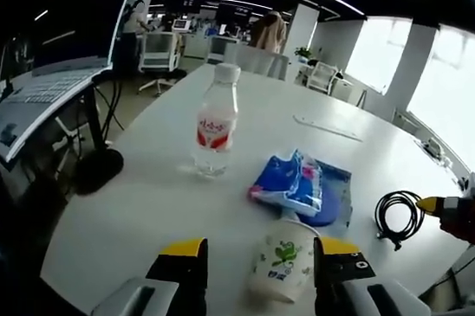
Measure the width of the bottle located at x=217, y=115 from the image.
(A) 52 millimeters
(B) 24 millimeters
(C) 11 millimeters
A
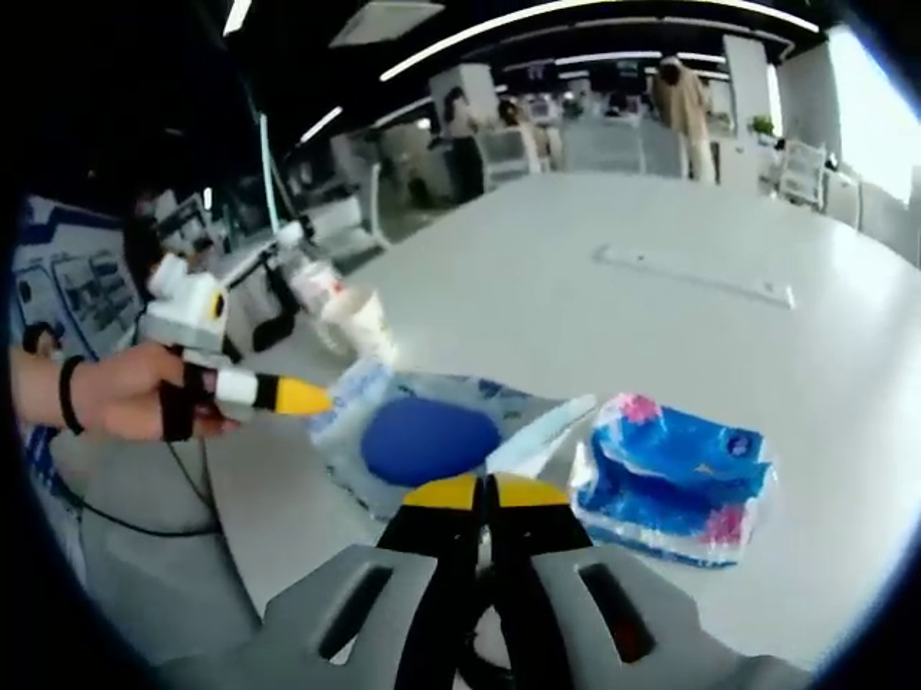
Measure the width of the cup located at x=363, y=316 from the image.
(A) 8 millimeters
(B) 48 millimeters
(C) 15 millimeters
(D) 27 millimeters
B
